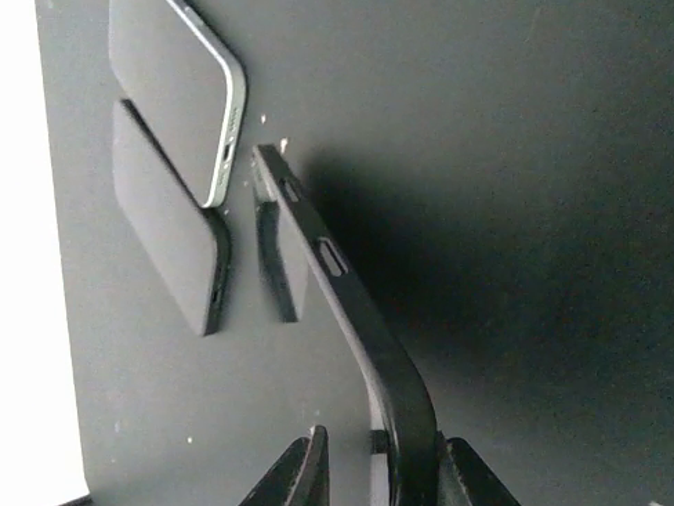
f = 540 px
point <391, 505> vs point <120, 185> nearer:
point <391, 505>
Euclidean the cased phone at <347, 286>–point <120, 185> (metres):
0.295
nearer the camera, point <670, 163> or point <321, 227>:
point <670, 163>
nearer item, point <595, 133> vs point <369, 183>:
point <595, 133>
